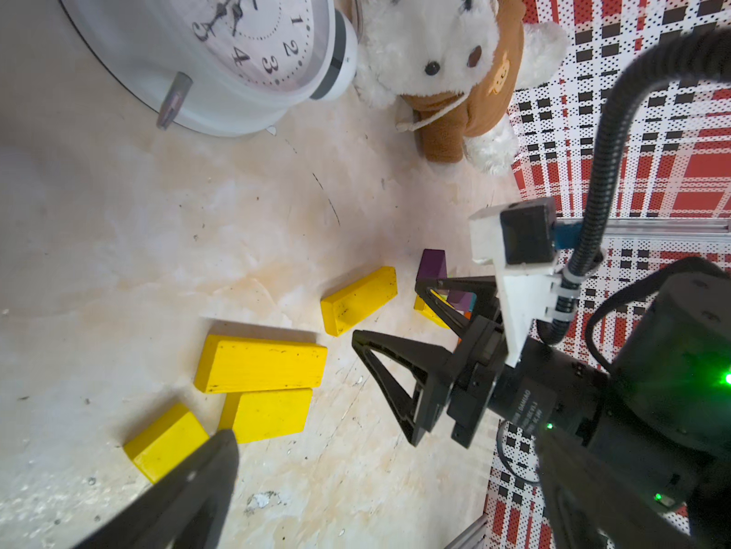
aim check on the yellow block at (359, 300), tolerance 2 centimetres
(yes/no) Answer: no
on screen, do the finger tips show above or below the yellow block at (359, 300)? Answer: The finger tips appear below the yellow block at (359, 300) in the image.
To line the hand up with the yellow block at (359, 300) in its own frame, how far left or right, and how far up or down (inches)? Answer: Move 0.9 inches to the left and 2.2 inches down.
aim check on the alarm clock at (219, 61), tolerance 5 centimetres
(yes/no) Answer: no
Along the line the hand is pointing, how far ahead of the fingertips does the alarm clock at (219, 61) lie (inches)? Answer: About 3.5 inches, forward only.
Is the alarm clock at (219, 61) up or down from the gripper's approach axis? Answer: For pointing at the alarm clock at (219, 61), the required vertical shift in the gripper's frame is up.
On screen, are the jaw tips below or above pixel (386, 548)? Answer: In the photo, the jaw tips are above pixel (386, 548).
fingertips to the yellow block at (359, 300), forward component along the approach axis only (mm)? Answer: 170 millimetres ahead.
